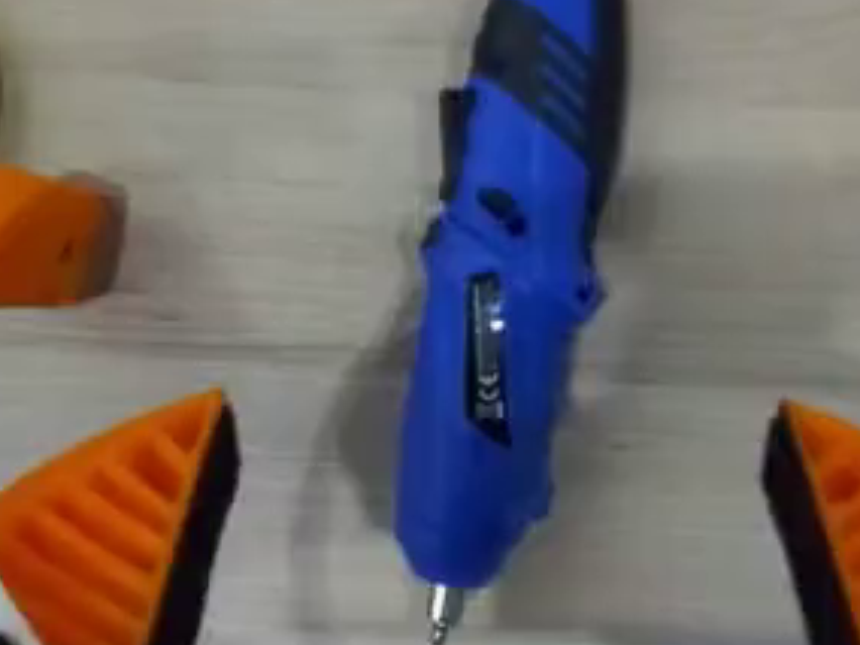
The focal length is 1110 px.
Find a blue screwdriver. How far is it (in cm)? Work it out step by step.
Position in the image: (534, 113)
Endpoints: (424, 276), (602, 297)
Apparent size = sqrt((602 - 424)**2 + (297 - 276)**2) = 179 px
Actual size ~ 5.4 cm
Depth = focal length * actual size / apparent size = 1110 * 5.4 / 179 = 33.5 cm
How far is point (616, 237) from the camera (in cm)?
36.2
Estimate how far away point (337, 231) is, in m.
0.36
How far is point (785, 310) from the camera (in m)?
0.36
